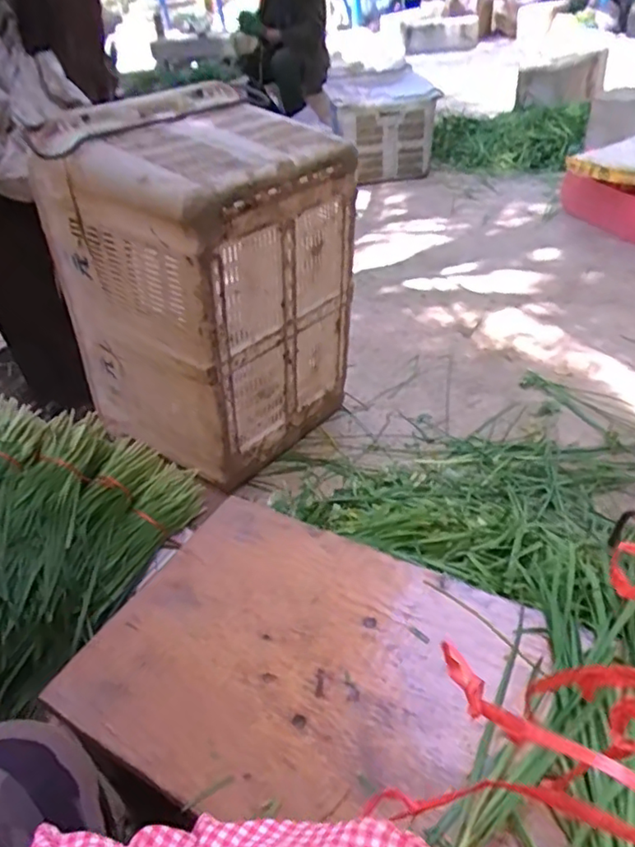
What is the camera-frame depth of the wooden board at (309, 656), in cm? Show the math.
Edges: (107, 623), (473, 764)
Physical size parallel to the image plane ≈ 37.1 cm
Size in pixels = √((473 − 107)² + (764 − 623)²) = 392 px
Focal length ≈ 600 px
Distance from the camera = focal length × physical size ÷ size in pixels = 600 × 37.1 ÷ 392 = 56.8 cm
